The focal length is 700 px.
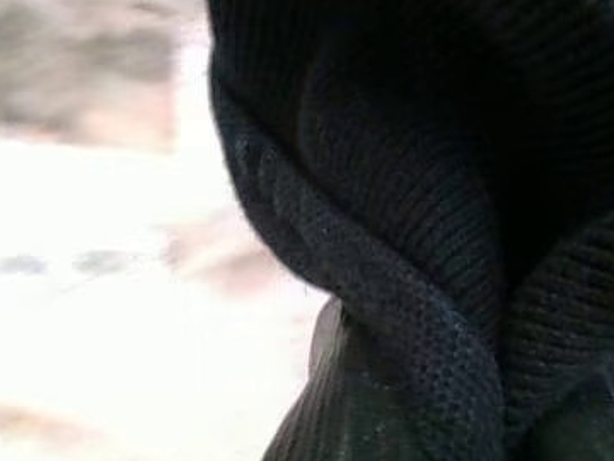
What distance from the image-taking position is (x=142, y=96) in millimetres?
1064

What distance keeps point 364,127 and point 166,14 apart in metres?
1.162

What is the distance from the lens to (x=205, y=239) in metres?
0.949

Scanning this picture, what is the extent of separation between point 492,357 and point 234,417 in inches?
32.14

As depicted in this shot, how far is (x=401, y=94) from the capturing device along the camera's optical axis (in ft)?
0.211

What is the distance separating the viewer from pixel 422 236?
0.205 feet

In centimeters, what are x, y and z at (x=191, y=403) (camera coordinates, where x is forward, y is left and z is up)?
(84.6, 13.5, -20.7)

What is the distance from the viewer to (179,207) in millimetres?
972

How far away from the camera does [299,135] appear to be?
6.9 cm

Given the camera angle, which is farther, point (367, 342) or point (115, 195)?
point (115, 195)

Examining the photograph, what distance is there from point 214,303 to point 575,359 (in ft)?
2.834

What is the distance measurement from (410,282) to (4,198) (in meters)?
0.995

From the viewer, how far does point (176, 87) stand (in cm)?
107.5

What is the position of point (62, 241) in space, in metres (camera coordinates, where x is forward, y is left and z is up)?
(0.942, 0.311, -0.015)

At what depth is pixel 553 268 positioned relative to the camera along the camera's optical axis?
2.26 inches

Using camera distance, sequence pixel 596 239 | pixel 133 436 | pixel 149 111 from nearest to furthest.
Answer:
1. pixel 596 239
2. pixel 133 436
3. pixel 149 111

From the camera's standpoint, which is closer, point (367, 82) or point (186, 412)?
point (367, 82)

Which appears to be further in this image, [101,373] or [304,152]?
[101,373]

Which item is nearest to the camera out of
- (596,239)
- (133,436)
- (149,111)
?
(596,239)

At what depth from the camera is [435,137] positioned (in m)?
0.064

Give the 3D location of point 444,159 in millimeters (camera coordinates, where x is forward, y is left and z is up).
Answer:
(63, -13, 7)
